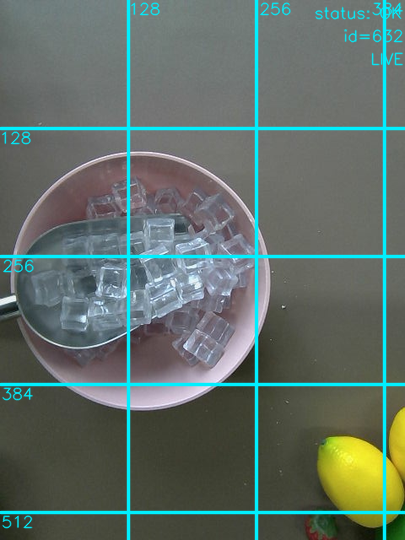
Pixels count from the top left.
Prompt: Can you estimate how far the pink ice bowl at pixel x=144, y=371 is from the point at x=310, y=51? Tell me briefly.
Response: I'd say 0.346 m.

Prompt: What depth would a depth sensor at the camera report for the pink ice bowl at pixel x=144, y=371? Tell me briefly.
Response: The pink ice bowl at pixel x=144, y=371 sits about 0.346 m away.

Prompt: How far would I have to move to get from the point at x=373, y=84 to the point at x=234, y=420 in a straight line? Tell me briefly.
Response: roughly 0.367 m

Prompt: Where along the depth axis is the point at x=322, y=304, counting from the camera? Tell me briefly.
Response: Estimated at 0.397 m.

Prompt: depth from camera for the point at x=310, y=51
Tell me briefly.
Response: It's roughly 0.384 m from the lens.

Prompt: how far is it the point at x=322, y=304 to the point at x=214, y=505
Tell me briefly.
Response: Somewhere around 0.239 m.

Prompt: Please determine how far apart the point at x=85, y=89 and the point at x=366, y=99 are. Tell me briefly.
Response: My estimate is 0.280 m.

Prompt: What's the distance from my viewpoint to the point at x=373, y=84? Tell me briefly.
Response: 0.385 m.

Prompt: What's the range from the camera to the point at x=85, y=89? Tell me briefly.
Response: Depth: 0.386 m.

